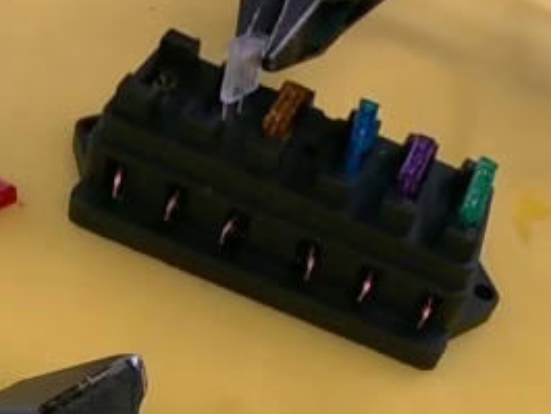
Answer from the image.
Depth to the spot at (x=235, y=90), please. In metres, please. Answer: Close to 0.189 metres.
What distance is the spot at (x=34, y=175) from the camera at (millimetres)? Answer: Around 214 millimetres.
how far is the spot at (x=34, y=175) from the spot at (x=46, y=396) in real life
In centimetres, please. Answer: approx 14.5 centimetres
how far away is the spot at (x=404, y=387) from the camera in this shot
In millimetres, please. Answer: Close to 190 millimetres.
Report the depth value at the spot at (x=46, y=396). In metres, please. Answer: Its depth is about 0.077 metres.
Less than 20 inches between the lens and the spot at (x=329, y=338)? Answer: Yep
